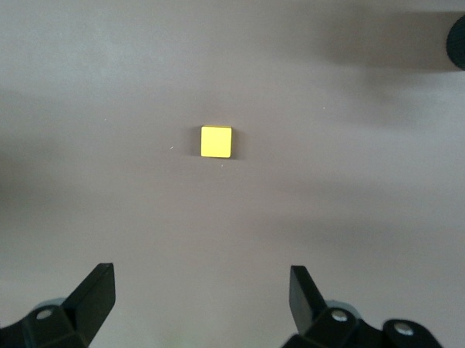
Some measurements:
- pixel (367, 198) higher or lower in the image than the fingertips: Higher.
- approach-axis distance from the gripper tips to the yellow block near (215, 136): 34.8 cm.
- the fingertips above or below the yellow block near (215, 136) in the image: Below.
